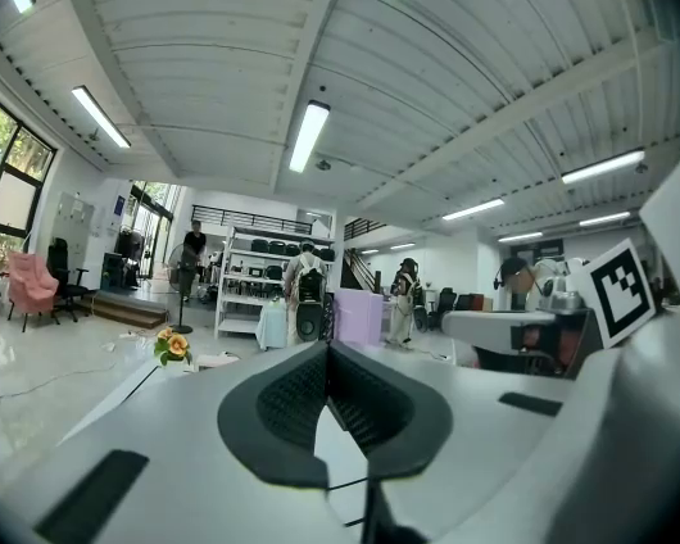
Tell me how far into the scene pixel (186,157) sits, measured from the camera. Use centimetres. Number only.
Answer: 233.9
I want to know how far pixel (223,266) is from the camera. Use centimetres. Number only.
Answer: 268.8
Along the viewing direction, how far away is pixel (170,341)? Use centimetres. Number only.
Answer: 41.3
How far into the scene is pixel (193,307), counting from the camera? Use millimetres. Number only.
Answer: 3195
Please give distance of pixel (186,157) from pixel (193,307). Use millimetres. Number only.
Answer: 2794
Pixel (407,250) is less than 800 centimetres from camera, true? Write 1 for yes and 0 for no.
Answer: 1
